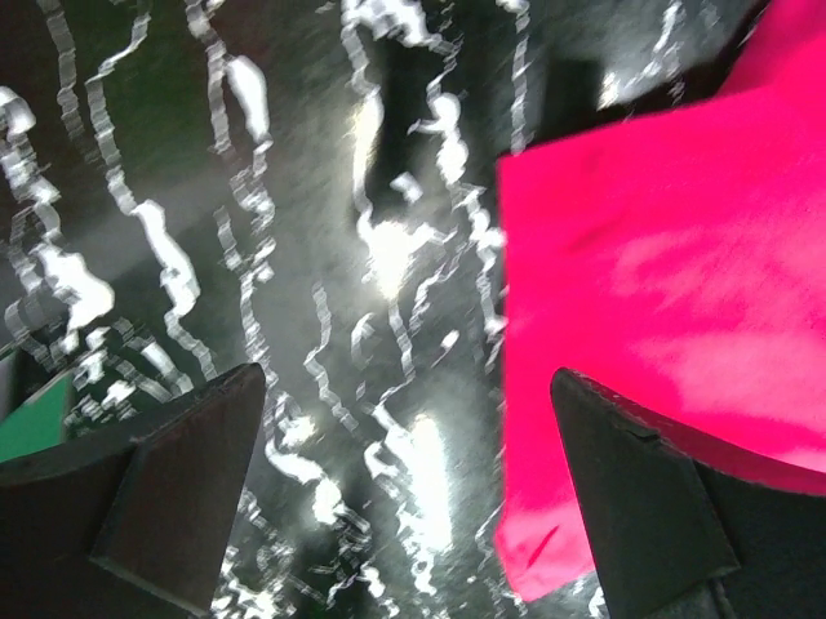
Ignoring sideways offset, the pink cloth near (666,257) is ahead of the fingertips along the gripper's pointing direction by 0.036 m.
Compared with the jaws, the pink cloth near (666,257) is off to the right.
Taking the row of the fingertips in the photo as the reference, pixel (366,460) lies below it.
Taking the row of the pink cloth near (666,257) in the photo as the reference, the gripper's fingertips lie below it.
